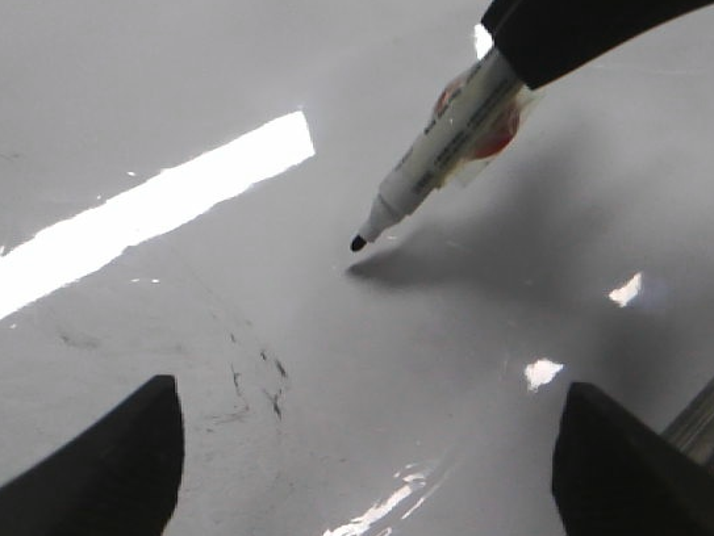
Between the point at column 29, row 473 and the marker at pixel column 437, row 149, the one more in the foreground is the point at column 29, row 473.
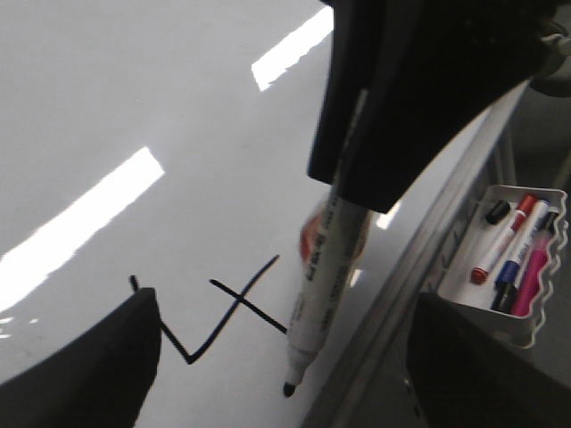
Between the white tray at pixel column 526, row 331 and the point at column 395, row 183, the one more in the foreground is the point at column 395, row 183.
